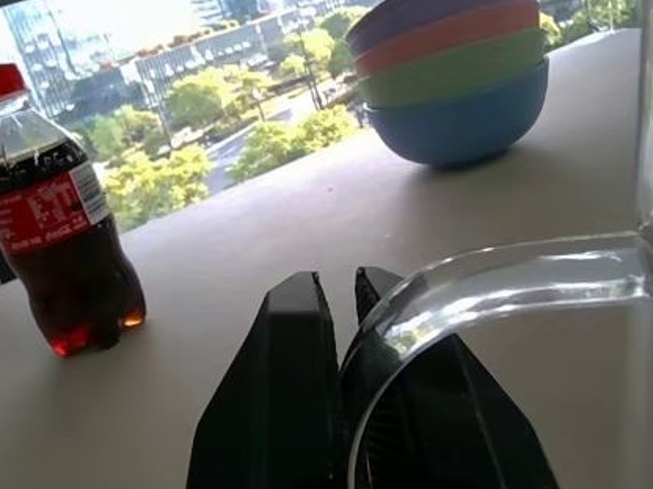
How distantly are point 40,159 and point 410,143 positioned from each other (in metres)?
0.234

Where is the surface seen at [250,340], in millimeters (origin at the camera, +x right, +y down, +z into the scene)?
(-9, 12, 75)

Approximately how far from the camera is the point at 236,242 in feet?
1.371

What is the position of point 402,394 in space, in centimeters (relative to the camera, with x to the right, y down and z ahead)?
(0.8, 1.6, 6.9)

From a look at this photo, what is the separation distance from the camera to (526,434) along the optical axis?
0.067 metres

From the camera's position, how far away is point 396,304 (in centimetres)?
7.8

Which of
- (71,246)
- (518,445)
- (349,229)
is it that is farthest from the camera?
(349,229)

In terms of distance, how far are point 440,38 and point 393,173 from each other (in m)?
0.110

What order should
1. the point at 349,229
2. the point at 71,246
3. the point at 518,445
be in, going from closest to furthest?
1. the point at 518,445
2. the point at 71,246
3. the point at 349,229

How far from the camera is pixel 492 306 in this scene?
8.0 centimetres

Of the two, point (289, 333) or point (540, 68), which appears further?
point (540, 68)

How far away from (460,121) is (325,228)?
0.354 ft

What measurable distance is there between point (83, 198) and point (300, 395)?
25.9 centimetres

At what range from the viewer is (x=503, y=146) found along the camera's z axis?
16.16 inches

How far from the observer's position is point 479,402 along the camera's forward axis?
0.068m

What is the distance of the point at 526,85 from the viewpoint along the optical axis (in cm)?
39.6

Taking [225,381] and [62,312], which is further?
[62,312]

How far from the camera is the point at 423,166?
17.88 inches

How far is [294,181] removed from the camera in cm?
54.1

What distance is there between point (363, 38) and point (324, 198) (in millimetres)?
115

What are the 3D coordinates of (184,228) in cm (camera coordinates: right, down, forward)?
(-11.6, -1.3, 49.9)

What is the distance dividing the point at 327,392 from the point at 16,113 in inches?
11.03
